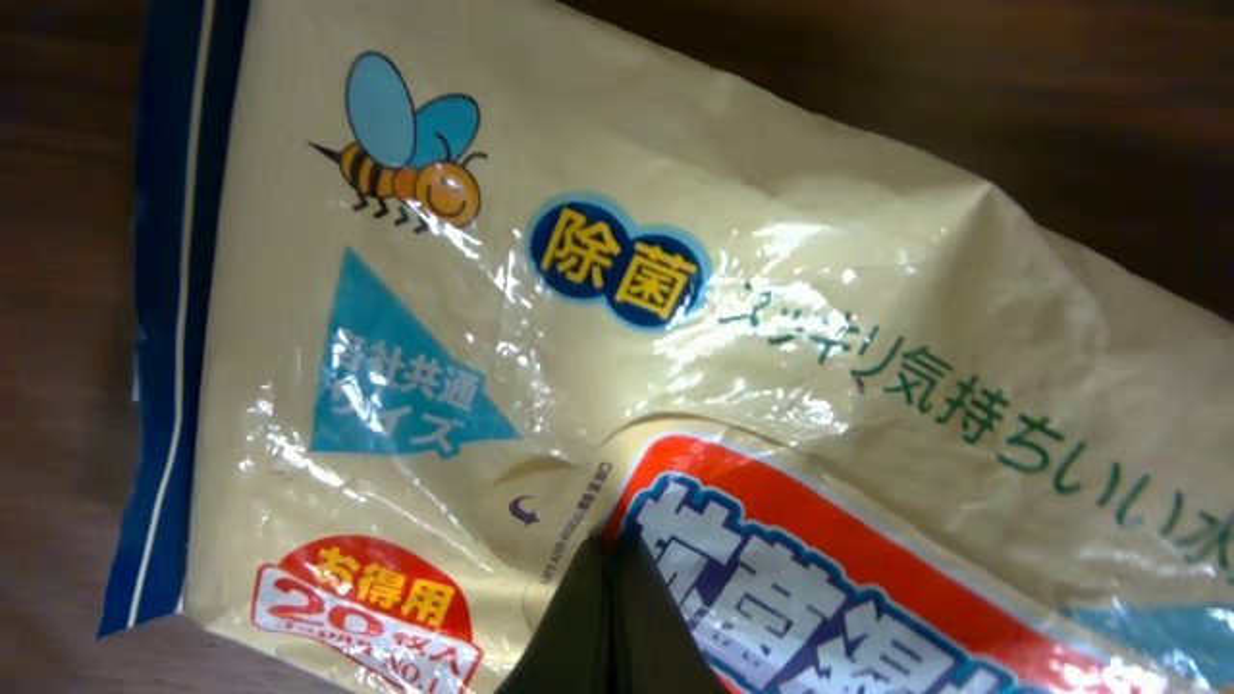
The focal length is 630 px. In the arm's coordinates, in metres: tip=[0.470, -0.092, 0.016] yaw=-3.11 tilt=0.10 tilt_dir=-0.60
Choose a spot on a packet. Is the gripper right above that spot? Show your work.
Packet: at (610, 305)
Where the gripper would land: (617, 538)
Offset right in the picture ≈ -0.002 m
Offset up in the picture ≈ 0.038 m
Picture right, in the arm's axes = (cos(yaw), sin(yaw)) = (cos(-3.11), sin(-3.11)) = (-1.000, -0.032)
Picture up, in the arm's axes = (-sin(yaw), cos(yaw)) = (0.032, -1.000)
Move = offset right × picture right + offset up × picture up = -0.002 × (-1.000, -0.032) + 0.038 × (0.032, -1.000) = (0.003, -0.038) m
Goal = tip + move = (0.470, -0.092) + (0.003, -0.038) = (0.473, -0.130) m
Length of the move = √(0.003² + (-0.038)²) = 0.038 m
Lined up (within 0.02 m)? 0.038 ≥ 0.02, so no
